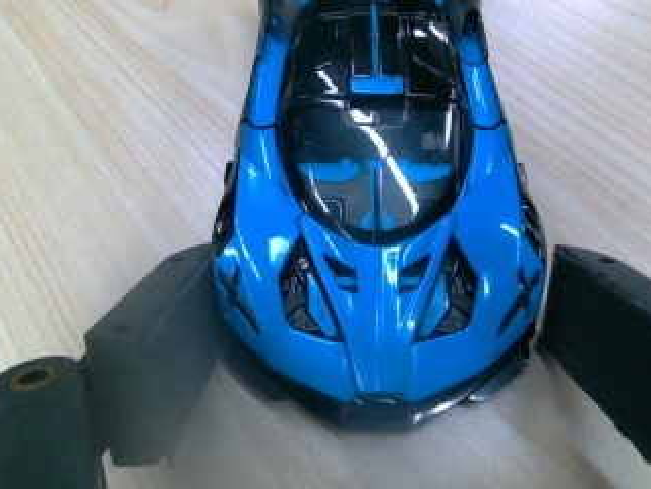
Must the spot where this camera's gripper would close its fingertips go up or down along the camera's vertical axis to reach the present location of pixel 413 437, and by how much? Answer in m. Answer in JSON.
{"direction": "down", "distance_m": 0.034}

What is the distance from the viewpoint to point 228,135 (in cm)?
13.7

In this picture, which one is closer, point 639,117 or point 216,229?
point 216,229

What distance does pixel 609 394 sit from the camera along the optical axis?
71 mm

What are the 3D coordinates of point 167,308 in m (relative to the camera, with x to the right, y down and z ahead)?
(-0.024, 0.010, 0.069)

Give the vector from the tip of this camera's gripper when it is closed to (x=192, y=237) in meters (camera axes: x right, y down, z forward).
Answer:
(-0.049, -0.008, 0.008)

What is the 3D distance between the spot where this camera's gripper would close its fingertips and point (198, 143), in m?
0.068

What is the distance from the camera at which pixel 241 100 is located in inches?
5.67

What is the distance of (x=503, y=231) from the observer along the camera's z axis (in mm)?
75

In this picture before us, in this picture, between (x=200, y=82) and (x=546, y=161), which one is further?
(x=200, y=82)

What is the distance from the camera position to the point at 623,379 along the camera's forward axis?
68mm

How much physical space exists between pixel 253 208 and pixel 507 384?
2.60 inches

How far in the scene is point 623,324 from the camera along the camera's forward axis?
67 millimetres

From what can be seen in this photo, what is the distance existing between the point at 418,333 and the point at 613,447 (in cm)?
5.6

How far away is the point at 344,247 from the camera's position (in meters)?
0.076

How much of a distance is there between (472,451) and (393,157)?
63 mm

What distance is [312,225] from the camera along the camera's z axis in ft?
0.254

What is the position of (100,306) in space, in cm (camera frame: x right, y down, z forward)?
(-5.5, 1.5, 11.1)

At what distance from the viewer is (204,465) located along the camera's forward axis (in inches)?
3.65

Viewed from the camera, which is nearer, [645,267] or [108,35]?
[645,267]

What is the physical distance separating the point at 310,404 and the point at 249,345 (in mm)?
19

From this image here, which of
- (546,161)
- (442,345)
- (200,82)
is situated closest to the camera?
(442,345)

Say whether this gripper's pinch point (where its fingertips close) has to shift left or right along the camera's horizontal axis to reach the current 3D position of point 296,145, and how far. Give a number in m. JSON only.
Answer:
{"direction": "left", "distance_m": 0.019}

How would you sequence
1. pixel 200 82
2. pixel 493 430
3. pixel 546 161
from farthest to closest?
pixel 200 82 > pixel 546 161 > pixel 493 430

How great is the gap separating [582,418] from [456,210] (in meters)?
0.056

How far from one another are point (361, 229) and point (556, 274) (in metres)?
0.040

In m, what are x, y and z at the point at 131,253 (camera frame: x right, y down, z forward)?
(-0.051, 0.002, 0.118)
